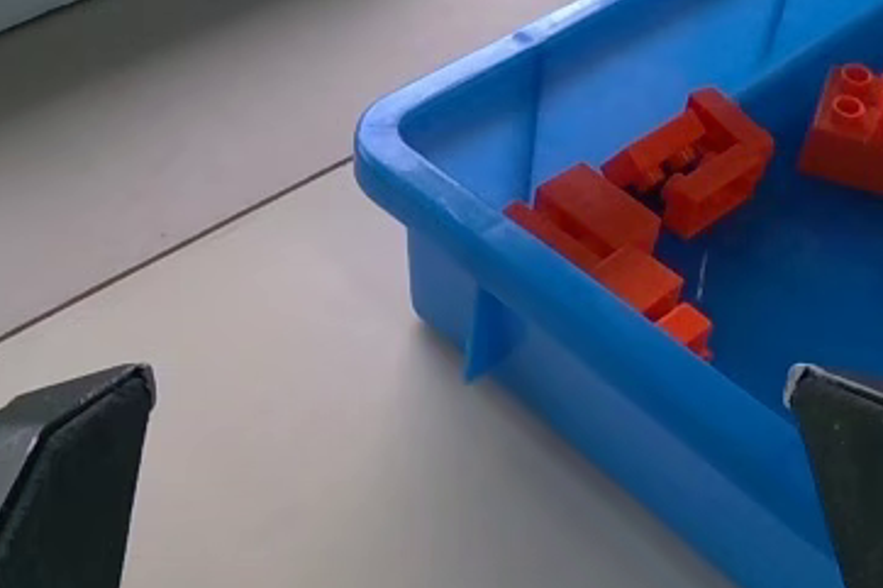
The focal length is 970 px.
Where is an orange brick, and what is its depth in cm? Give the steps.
Pixel: (581, 201)
Opposite edges: (553, 181), (649, 251)
Apparent size = √((649 - 553)² + (251 - 181)²) = 119 px
Real size ≈ 3.1 cm
Depth = focal length × real size / apparent size = 970 × 3.1 / 119 = 25.3 cm
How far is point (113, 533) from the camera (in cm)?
9.2
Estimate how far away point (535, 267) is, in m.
0.175
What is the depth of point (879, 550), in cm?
8.5
